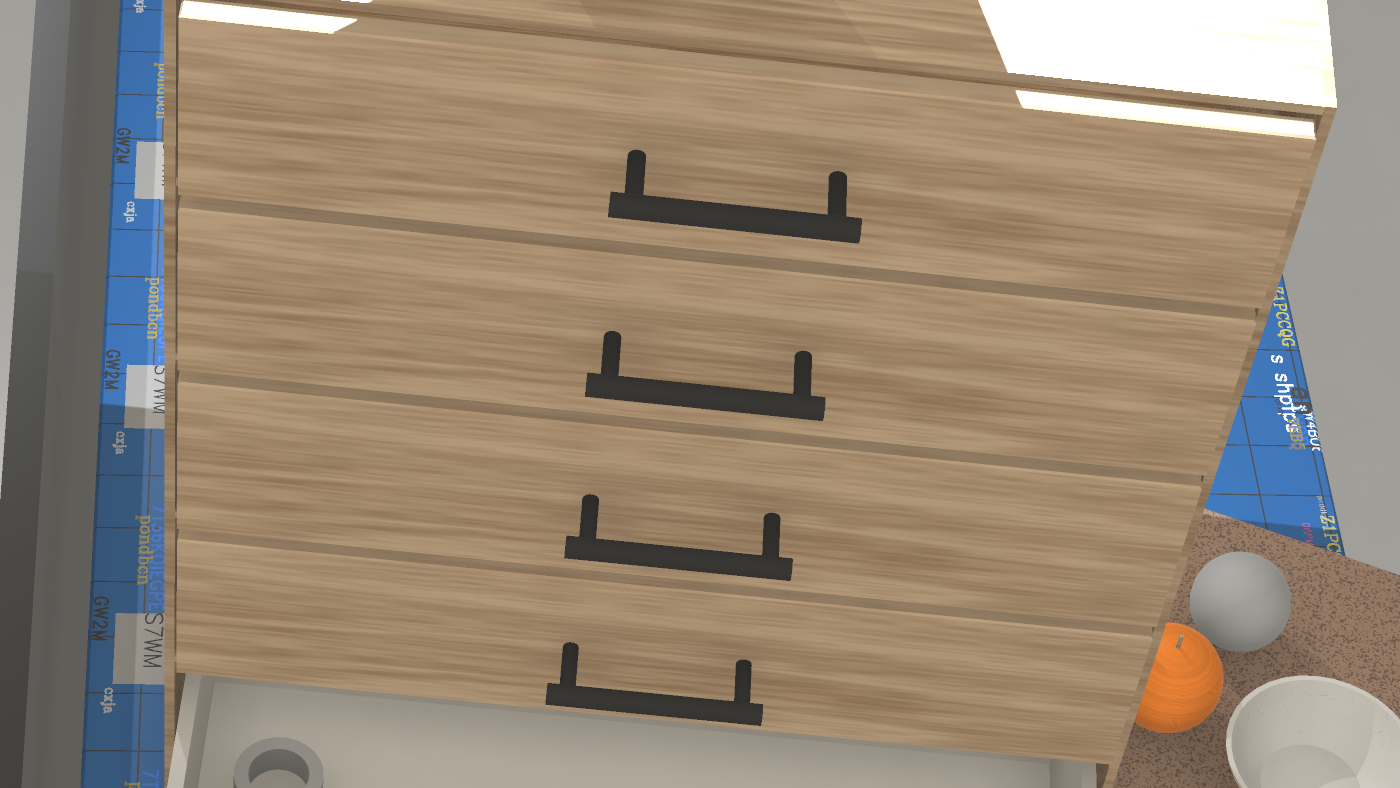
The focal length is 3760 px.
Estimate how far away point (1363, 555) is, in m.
3.047
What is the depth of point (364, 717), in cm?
203.1
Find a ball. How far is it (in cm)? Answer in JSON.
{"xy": [1240, 601], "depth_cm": 209.4}
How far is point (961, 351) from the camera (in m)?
1.688
